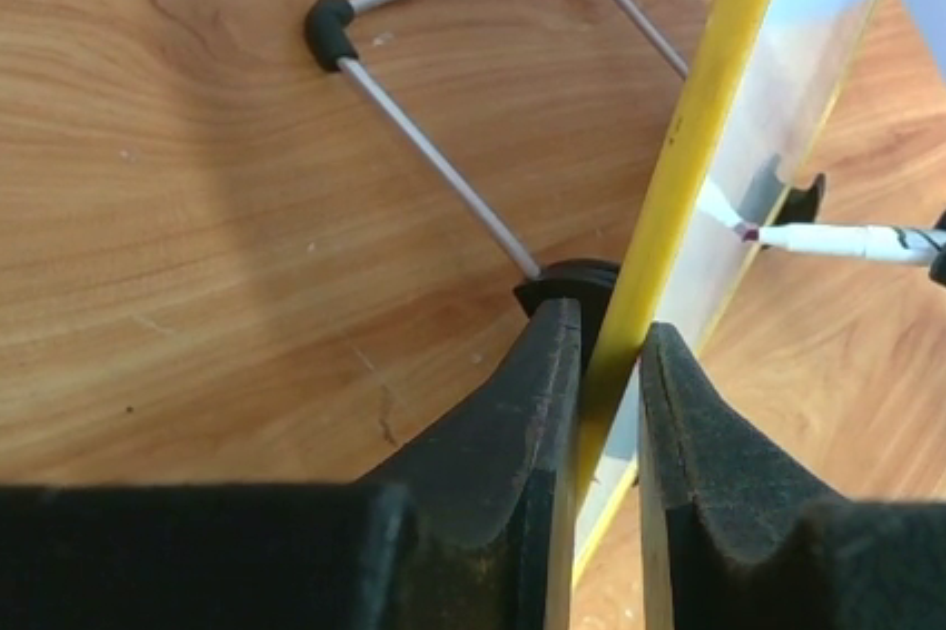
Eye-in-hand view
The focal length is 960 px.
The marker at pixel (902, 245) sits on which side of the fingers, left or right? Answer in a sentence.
It's right for the marker at pixel (902, 245).
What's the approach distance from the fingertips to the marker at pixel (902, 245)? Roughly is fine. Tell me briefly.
Roughly 8cm ahead of the tips.
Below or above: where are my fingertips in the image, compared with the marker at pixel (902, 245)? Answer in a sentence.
In the image, the fingertips are below the marker at pixel (902, 245).
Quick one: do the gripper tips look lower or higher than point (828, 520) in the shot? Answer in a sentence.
The gripper tips are higher in the shot.
